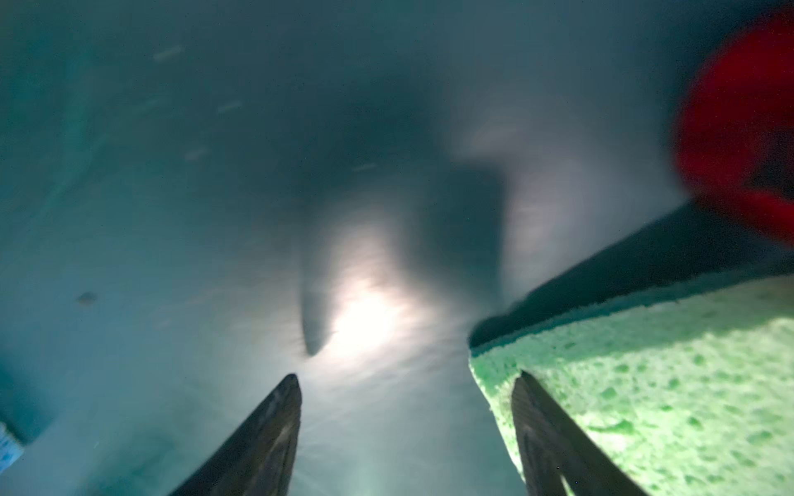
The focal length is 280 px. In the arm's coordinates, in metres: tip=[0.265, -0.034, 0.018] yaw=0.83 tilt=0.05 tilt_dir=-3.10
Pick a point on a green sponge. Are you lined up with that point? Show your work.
Green sponge: at (671, 377)
Where the gripper would land: (396, 361)
Error right in the image ≈ 0.072 m
Error up in the image ≈ 0.022 m (as if seen from straight overhead; perspective puts the point's pixel below the landing spot)
Image right, in the arm's axes = (cos(yaw), sin(yaw)) = (cos(0.83), sin(0.83)) = (0.675, 0.738)
Image up, in the arm's axes = (-sin(yaw), cos(yaw)) = (-0.738, 0.675)
Move = error right × image right + error up × image up = 0.072 × (0.675, 0.738) + 0.022 × (-0.738, 0.675) = (0.032, 0.068) m
Target = tip + move = (0.265, -0.034) + (0.032, 0.068) = (0.297, 0.034) m
Length of the move = √(0.032² + 0.068²) = 0.075 m
Lined up (within 0.02 m)? 0.075 ≥ 0.02, so no
